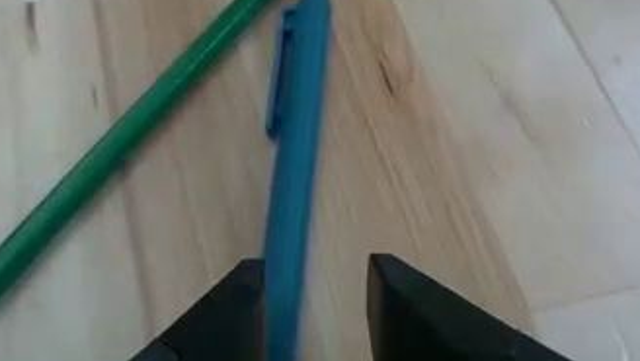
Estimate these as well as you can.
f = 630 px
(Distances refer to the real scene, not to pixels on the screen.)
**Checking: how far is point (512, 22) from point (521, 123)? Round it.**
My estimate is 3 centimetres.

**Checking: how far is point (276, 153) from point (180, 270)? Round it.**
My estimate is 3 centimetres.

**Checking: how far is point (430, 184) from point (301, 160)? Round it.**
My estimate is 3 centimetres.

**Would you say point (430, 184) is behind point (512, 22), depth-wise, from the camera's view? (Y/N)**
N.

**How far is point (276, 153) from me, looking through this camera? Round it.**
14 centimetres.

